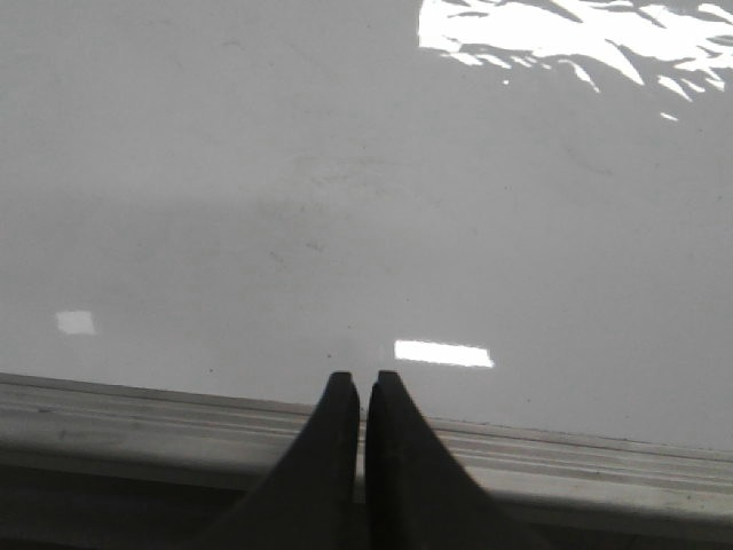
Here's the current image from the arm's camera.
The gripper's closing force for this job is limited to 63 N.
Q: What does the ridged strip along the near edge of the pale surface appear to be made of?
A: Possibly metal
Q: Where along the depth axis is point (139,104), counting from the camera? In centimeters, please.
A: about 17.2 cm
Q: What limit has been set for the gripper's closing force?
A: The closing force is limited to 63 N.
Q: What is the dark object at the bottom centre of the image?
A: The gripper's two fingers
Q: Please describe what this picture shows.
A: A dark two-fingered gripper is positioned over a smooth, pale, lightly marked surface that has bright reflections and a ridged edge running along its near side.
